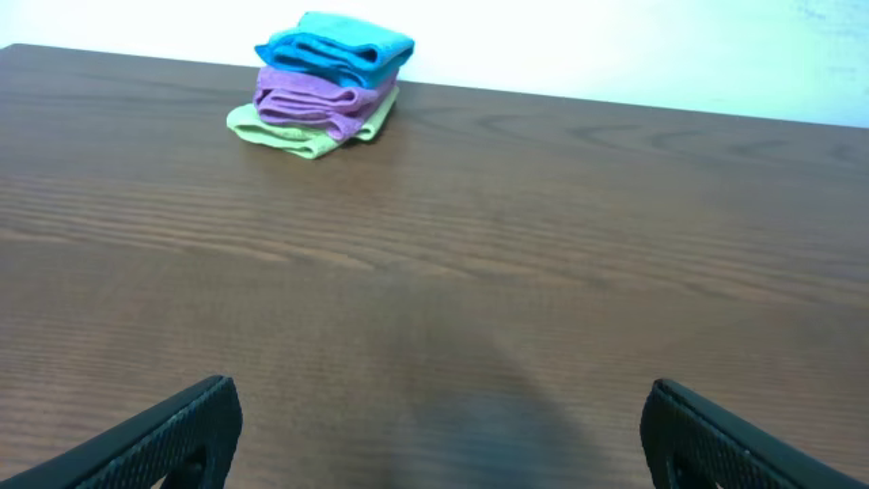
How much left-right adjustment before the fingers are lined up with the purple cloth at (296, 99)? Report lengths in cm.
Left by 13.2 cm.
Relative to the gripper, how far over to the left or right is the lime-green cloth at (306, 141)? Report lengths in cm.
Left by 12.6 cm.
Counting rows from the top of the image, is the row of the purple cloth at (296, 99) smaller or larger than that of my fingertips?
Smaller.
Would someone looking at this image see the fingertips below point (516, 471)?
No.
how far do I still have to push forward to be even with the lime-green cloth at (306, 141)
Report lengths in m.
0.350 m.
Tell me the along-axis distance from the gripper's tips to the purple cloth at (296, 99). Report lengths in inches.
14.1 in.
